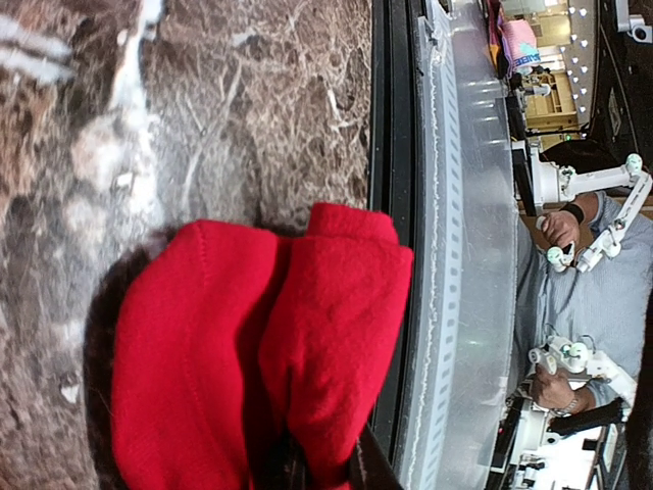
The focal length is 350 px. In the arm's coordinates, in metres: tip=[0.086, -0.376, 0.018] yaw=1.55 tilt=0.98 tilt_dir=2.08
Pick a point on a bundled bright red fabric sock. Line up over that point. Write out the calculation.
Bundled bright red fabric sock: pixel (252, 334)
Spot straight below the gripper: (295, 418)
Error right in the image ≈ -0.023 m
Error up in the image ≈ 0.033 m
Image right, in the arm's axes = (cos(yaw), sin(yaw)) = (cos(1.55), sin(1.55)) = (0.021, 1.000)
Image up, in the arm's axes = (-sin(yaw), cos(yaw)) = (-1.000, 0.021)
Move = error right * image right + error up * image up = -0.023 * (0.021, 1.000) + 0.033 * (-1.000, 0.021) = (-0.033, -0.022) m
Target = tip + move = (0.086, -0.376) + (-0.033, -0.022) = (0.053, -0.398) m
Length of the move = sqrt((-0.033)^2 + (-0.022)^2) = 0.040 m
Already lined up (within 0.02 m)? 0.040 >= 0.02, so no
